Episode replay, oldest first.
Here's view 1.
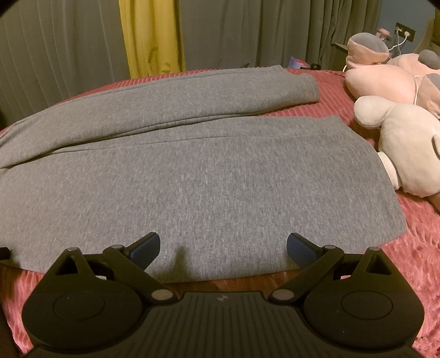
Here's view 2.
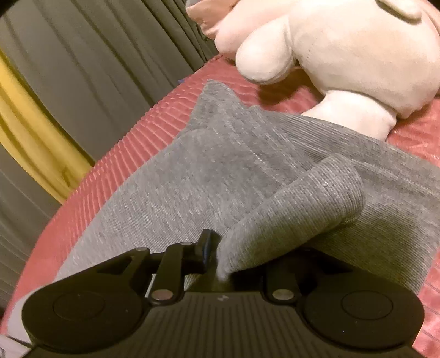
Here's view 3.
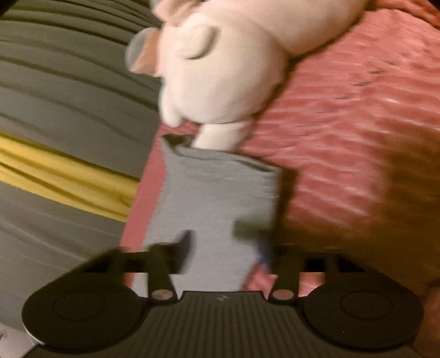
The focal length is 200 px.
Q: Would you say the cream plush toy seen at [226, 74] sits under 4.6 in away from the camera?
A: no
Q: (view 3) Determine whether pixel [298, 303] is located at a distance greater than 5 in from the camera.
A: no
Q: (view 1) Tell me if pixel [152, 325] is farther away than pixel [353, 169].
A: no
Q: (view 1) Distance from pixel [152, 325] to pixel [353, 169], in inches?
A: My estimate is 12.3 in.
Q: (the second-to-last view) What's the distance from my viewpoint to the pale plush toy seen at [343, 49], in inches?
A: Looks like 4.2 in.
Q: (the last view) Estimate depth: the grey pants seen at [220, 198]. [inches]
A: Depth: 8.9 in.
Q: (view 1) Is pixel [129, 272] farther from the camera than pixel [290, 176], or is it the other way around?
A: Farther: pixel [290, 176]
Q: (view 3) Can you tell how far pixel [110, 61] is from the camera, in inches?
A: 39.0 in, roughly.
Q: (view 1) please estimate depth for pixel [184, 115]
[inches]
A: Roughly 12.6 in.
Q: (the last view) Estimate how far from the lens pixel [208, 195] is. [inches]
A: Roughly 9.6 in from the viewpoint.
